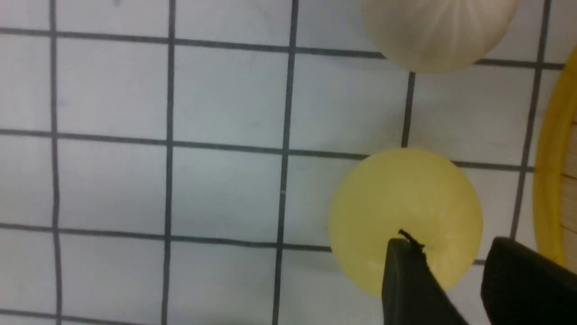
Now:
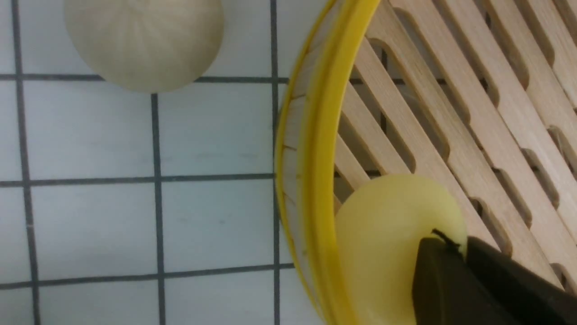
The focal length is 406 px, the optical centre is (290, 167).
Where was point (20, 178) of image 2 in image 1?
[280, 147]
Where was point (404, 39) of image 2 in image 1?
out of view
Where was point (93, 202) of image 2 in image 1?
[341, 176]
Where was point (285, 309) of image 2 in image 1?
hidden
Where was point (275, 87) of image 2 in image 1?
[538, 73]
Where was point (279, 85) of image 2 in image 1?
[544, 71]
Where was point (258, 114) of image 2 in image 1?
[515, 101]
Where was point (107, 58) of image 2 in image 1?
[409, 39]
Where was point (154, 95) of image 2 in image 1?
[413, 72]
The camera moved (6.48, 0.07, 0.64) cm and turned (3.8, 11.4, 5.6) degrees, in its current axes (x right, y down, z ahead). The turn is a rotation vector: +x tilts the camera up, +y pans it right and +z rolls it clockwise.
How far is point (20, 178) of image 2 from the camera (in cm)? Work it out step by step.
Match in image 1: (280, 147)
Lens distortion: small
Without the rotation = (280, 147) rotated by (-3.8, -11.4, -5.6) degrees = (197, 179)
Parallax in x = 197 - 20 = 177 px
Pixels from centre = 197 - 290 = -93 px
Depth = (focal length * move right - pixels from centre * move ahead) / parallax = (406 * 6.48 - (-93) * 0.64) / 177 = (2630.88 - (-59.52)) / 177 = 2690.4 / 177 = 15.2 cm
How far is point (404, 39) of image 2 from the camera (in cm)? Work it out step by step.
Match in image 1: out of view, so can't triangulate
Depth: about 14.3 cm
